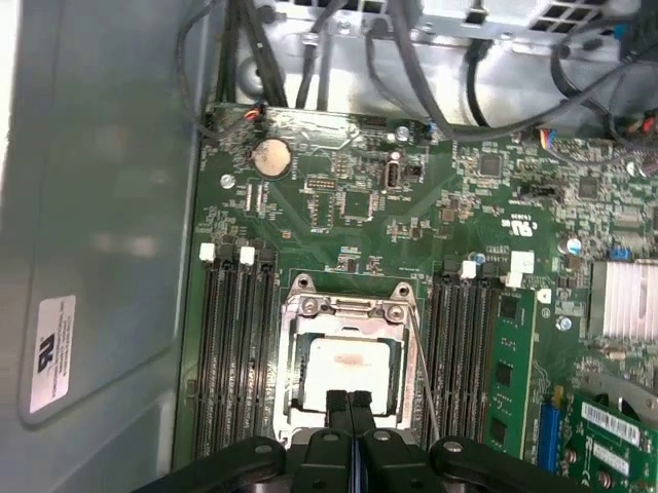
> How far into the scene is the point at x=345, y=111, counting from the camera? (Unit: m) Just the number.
0.243
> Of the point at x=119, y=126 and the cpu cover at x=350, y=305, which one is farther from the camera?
cpu cover at x=350, y=305
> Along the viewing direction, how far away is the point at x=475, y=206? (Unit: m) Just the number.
0.230
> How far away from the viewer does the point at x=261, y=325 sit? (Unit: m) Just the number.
0.222
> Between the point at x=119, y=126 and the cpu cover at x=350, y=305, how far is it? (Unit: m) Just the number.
0.137
